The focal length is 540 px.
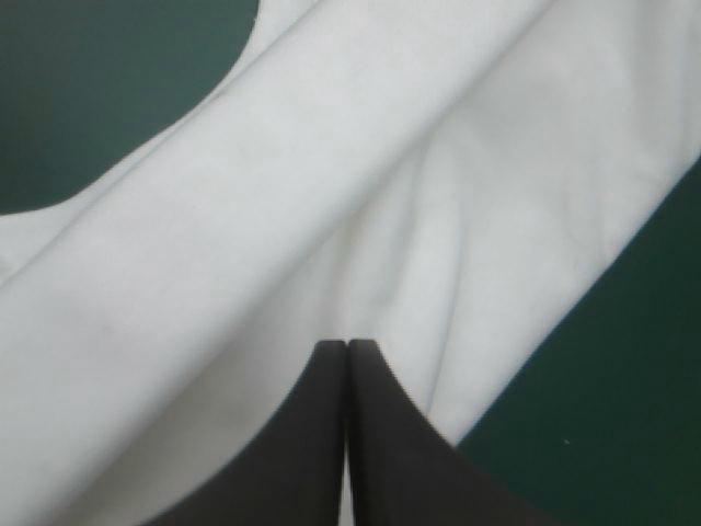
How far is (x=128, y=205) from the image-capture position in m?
0.132

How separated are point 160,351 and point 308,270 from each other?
0.163ft

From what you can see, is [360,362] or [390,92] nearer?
[360,362]

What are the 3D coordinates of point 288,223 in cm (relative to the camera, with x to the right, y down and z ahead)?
(-1.5, -0.3, 14.0)

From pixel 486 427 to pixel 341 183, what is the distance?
0.096 m

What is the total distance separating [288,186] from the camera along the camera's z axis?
14.0cm

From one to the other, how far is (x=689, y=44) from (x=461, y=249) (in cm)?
11.8

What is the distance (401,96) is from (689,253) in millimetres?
127

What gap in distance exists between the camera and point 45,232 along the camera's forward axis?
149 millimetres

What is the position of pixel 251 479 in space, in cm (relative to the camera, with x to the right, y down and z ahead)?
(-1.2, 3.0, 6.7)

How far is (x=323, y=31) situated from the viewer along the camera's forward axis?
0.479 feet

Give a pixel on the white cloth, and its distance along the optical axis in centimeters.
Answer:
[275,219], 13.9 centimeters

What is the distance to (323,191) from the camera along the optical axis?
0.143 m

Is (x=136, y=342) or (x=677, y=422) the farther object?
(x=677, y=422)

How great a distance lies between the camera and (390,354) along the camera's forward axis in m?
0.163

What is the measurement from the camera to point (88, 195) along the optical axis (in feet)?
0.499

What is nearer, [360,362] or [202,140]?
[360,362]

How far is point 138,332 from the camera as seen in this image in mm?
130
